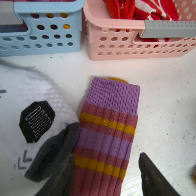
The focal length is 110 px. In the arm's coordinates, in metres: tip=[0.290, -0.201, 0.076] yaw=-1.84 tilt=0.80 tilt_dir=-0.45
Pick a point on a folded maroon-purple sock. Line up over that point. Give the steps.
Folded maroon-purple sock: pixel (107, 135)
Spot straight below the gripper: (98, 150)
Offset right in the image ≈ 0.012 m
Offset up in the image ≈ 0.016 m
Image right, in the arm's axes = (cos(yaw), sin(yaw)) = (cos(-1.84), sin(-1.84)) = (-0.266, -0.964)
Image up, in the arm's axes = (-sin(yaw), cos(yaw)) = (0.964, -0.266)
Move = offset right · image right + offset up · image up = 0.012 · (-0.266, -0.964) + 0.016 · (0.964, -0.266) = (0.012, -0.016) m
New position = tip + move = (0.290, -0.201) + (0.012, -0.016) = (0.302, -0.217) m
Distance to move = √(0.012² + (-0.016)²) = 0.02000 m
Lined up before the move (within 0.02 m)? 0.02000 ≥ 0.02, so no
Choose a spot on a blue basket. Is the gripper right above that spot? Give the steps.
Blue basket: pixel (51, 7)
Spot straight below the gripper: (98, 150)
Offset right in the image ≈ -0.055 m
Offset up in the image ≈ 0.125 m
Image right, in the arm's axes = (cos(yaw), sin(yaw)) = (cos(-1.84), sin(-1.84)) = (-0.266, -0.964)
Image up, in the arm's axes = (-sin(yaw), cos(yaw)) = (0.964, -0.266)
Move = offset right · image right + offset up · image up = -0.055 · (-0.266, -0.964) + 0.125 · (0.964, -0.266) = (0.135, 0.020) m
New position = tip + move = (0.290, -0.201) + (0.135, 0.020) = (0.425, -0.181) m
Distance to move = √(0.135² + 0.020²) = 0.136 m
Lined up (within 0.02 m)? 0.136 ≥ 0.02, so no
